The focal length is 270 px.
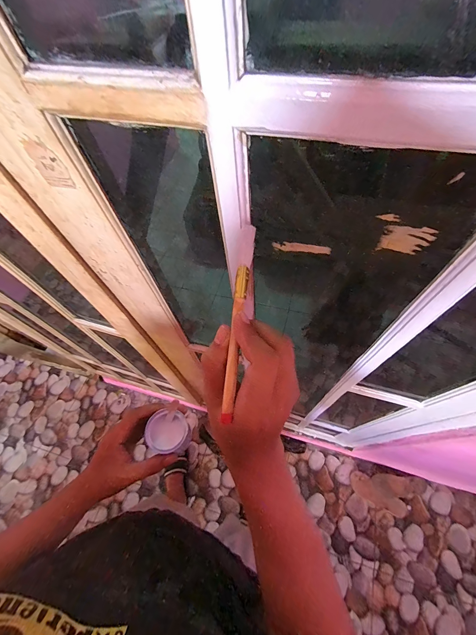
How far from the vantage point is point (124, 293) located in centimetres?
45.2

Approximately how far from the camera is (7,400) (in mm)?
1586

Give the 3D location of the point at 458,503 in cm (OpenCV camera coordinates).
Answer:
(94.7, 80.2, 114.4)

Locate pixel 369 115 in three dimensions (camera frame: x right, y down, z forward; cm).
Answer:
(7.3, -11.3, 15.0)

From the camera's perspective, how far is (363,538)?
1.11m

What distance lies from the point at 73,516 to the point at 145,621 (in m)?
0.15

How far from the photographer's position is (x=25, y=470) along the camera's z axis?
4.591 feet

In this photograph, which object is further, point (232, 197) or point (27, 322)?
point (27, 322)

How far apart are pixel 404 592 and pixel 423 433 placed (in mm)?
879

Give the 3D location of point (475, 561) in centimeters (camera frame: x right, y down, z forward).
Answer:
(94.3, 97.0, 105.6)

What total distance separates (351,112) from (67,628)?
0.44m

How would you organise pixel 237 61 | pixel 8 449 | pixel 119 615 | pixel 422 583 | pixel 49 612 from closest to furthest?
1. pixel 237 61
2. pixel 49 612
3. pixel 119 615
4. pixel 422 583
5. pixel 8 449

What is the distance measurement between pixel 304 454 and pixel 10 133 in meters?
1.43

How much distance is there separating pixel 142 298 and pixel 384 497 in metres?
1.36

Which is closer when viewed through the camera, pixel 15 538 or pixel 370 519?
pixel 15 538

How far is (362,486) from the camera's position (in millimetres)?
1190

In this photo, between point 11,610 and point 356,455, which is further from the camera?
point 356,455

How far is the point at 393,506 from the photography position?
3.768 ft

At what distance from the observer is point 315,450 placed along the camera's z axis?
1.30 metres

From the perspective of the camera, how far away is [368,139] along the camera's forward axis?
16.4 cm

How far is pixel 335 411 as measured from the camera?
135.7 cm

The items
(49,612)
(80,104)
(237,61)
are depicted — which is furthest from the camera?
(49,612)

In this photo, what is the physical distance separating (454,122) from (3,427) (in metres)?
2.18
